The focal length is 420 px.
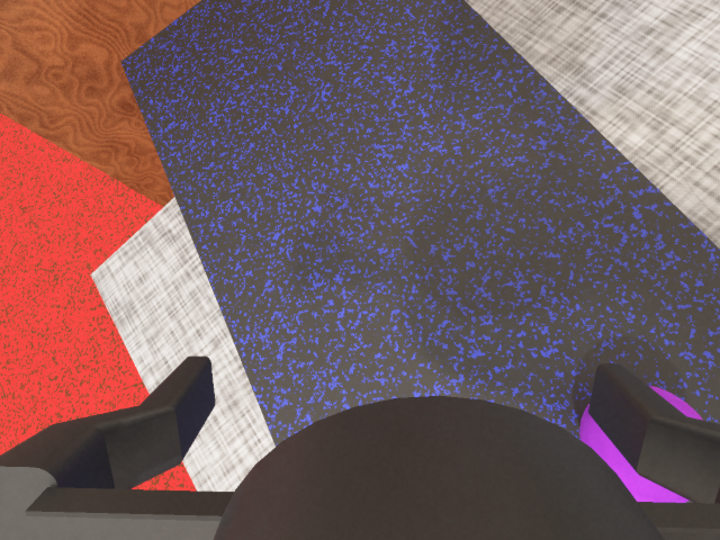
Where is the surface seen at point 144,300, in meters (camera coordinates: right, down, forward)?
(-0.143, 0.021, 0.280)

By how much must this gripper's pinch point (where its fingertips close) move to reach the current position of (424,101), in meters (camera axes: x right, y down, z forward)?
(0.028, -0.136, 0.137)

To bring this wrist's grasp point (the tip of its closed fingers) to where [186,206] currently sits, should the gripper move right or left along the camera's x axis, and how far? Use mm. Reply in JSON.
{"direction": "left", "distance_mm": 131}

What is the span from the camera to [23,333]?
1.227 m

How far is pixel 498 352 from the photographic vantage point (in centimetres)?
20.5

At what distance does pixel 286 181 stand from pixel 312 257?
0.186ft

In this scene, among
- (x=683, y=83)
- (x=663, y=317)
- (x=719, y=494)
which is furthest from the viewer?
(x=683, y=83)

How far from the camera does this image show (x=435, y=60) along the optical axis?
26.3 cm

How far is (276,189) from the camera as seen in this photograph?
271 mm

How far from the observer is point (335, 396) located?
22.2 cm

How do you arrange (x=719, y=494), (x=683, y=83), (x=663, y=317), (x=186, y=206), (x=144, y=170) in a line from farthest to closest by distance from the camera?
1. (x=144, y=170)
2. (x=186, y=206)
3. (x=683, y=83)
4. (x=663, y=317)
5. (x=719, y=494)

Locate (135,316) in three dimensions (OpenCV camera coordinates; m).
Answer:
(-0.148, 0.031, 0.278)

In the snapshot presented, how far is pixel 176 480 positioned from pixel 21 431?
517mm

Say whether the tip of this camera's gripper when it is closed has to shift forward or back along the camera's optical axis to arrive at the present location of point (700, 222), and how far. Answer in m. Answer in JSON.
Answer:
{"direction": "forward", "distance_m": 0.077}

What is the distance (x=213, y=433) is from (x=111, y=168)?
1.319 ft

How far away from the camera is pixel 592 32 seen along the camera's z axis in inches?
9.42

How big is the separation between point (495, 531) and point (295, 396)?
20.2 centimetres

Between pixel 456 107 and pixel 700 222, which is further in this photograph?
pixel 456 107

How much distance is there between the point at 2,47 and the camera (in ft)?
1.196

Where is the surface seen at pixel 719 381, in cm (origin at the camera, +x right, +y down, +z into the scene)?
(15.0, 4.7, 17.6)

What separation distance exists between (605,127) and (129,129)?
481 mm

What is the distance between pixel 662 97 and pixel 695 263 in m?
0.090

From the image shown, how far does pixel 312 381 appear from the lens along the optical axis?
228 mm

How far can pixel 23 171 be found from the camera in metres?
1.440

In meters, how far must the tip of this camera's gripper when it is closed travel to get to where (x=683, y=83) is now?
0.223

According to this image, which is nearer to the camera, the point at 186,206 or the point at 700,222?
the point at 700,222

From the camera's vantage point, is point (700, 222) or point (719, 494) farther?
point (700, 222)
